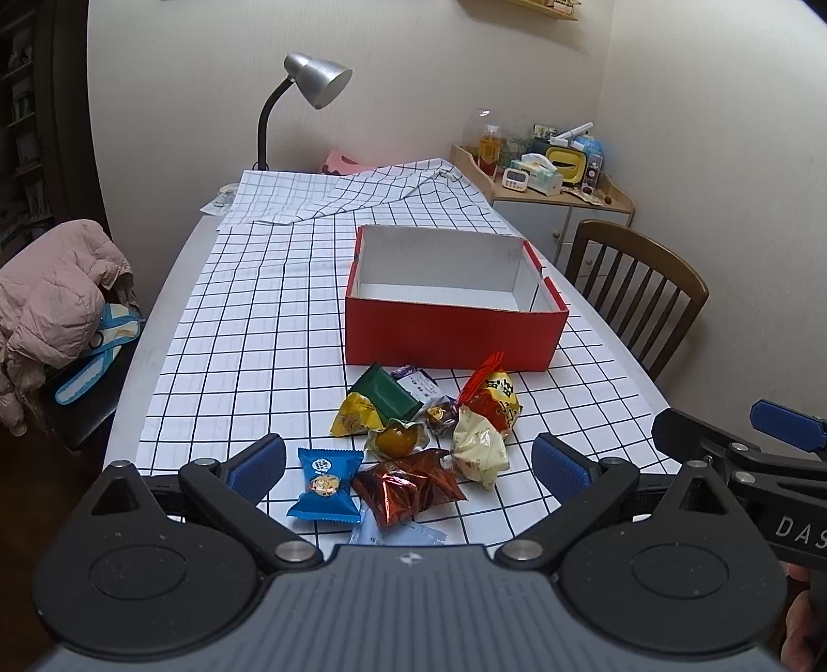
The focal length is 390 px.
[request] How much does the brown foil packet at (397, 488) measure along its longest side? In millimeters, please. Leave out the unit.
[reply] 85
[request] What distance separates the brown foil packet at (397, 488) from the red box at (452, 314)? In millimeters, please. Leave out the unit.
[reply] 213
